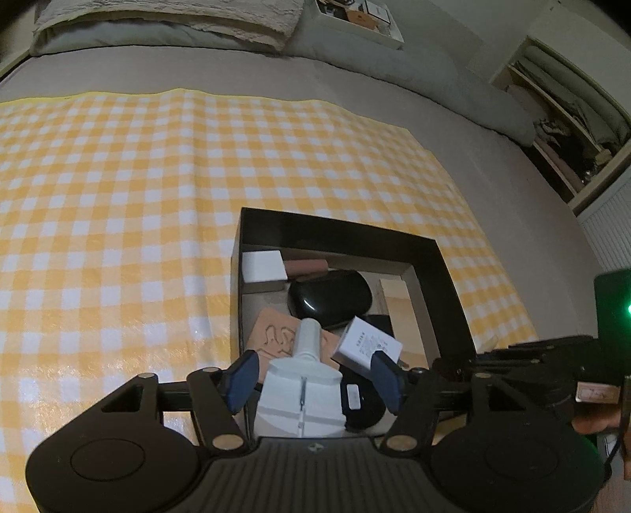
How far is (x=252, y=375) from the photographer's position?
11.9 cm

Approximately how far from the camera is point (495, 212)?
1.780ft

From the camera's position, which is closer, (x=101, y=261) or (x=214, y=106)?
(x=101, y=261)

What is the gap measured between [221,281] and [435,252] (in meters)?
0.204

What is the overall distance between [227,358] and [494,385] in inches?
7.28

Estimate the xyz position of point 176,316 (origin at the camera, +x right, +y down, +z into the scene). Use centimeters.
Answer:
(-10.9, 2.5, 21.6)

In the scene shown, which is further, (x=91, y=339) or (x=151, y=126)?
(x=151, y=126)

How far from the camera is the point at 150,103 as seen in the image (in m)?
0.339

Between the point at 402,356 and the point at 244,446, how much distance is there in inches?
8.54

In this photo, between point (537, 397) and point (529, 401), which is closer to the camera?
point (529, 401)

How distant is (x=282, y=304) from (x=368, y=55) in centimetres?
84.5

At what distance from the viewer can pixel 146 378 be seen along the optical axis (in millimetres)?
85

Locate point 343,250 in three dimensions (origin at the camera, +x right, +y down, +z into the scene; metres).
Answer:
(0.027, -0.032, 0.274)

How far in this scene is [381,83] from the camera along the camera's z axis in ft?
2.446

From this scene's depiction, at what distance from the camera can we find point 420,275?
0.295m

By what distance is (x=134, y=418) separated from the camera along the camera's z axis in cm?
5.9

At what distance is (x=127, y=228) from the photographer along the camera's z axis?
237 mm
